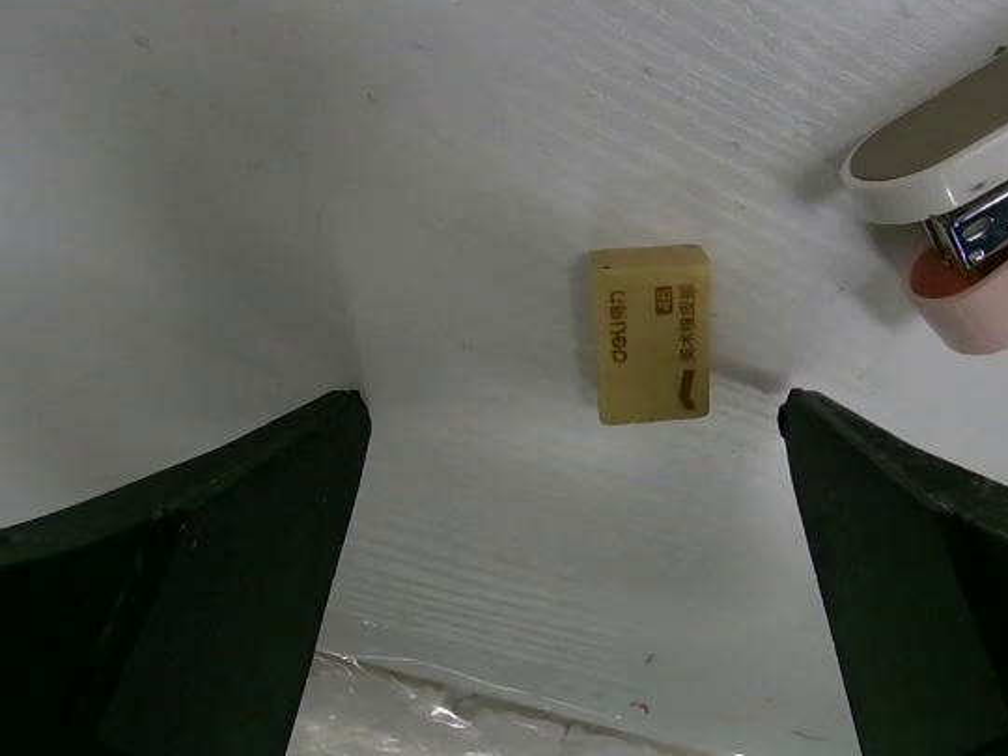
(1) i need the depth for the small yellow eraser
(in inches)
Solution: 5 inches
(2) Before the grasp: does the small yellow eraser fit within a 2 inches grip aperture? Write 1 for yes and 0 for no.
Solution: 1
